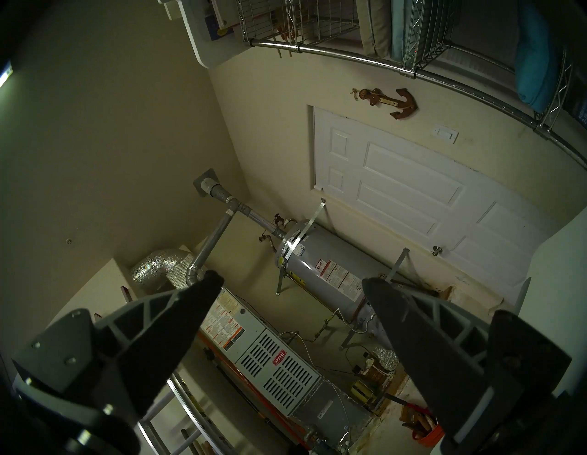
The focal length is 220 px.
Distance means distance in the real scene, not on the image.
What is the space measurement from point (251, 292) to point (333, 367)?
1155 mm

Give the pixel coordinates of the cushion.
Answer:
(533, 57)

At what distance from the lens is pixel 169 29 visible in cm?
142.9

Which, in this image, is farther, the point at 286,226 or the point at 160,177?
the point at 286,226

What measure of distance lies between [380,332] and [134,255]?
252.6 centimetres

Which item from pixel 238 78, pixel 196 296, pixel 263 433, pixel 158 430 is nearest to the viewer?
pixel 196 296

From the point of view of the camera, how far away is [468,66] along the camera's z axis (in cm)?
73.5

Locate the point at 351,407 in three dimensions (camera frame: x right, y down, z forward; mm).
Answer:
(408, 1259, 1378)

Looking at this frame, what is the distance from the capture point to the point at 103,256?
6.392 ft

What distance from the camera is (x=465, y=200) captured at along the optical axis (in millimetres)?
1183

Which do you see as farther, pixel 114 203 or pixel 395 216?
pixel 114 203

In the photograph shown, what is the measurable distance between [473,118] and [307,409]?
1.982 metres

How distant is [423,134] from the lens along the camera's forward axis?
107.5 cm

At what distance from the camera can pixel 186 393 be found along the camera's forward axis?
3.945 feet

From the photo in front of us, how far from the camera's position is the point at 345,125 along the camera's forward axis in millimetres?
1405

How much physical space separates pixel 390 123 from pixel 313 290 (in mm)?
1494

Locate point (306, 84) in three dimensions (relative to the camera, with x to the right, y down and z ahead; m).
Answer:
(0.090, -0.892, 1.335)

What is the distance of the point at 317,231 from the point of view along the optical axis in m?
2.218
